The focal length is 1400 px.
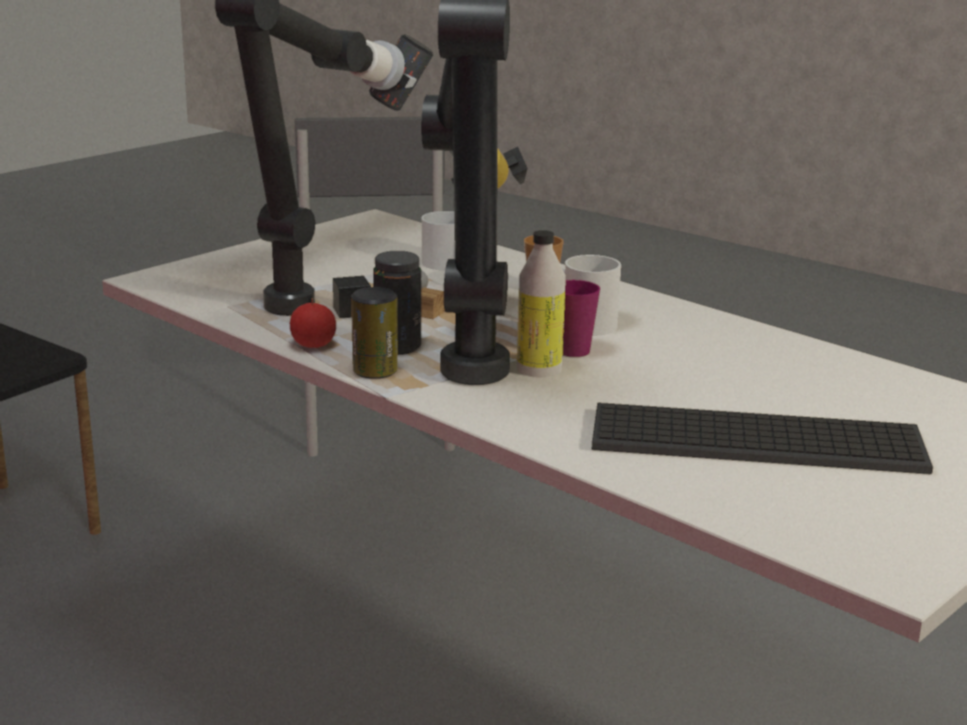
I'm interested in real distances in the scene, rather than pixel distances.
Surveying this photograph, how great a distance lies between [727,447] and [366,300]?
55.1cm

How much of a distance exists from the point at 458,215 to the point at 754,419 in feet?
1.609

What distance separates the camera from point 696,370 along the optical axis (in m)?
2.087

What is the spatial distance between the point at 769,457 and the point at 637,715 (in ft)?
3.778

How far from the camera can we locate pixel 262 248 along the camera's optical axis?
260.1 cm

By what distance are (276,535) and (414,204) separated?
299.0 centimetres

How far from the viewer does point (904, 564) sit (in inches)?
61.81

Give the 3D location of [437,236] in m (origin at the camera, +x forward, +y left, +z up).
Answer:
(2.479, 0.081, 0.224)

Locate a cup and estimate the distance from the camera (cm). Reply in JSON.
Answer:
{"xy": [579, 316], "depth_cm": 209.2}

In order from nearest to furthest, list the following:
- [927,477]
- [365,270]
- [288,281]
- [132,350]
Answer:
[927,477], [288,281], [365,270], [132,350]

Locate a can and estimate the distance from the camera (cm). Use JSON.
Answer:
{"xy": [374, 332], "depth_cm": 200.1}

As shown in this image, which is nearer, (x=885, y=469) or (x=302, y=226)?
(x=885, y=469)

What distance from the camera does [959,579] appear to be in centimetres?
154.2

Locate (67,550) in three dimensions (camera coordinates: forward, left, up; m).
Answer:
(3.346, 0.997, -0.452)

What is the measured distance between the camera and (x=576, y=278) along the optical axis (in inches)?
86.07

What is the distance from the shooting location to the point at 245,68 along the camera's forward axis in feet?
6.844

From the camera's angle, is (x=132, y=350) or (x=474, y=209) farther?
(x=132, y=350)

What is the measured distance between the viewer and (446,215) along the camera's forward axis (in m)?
2.548

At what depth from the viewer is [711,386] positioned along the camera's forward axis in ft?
6.665
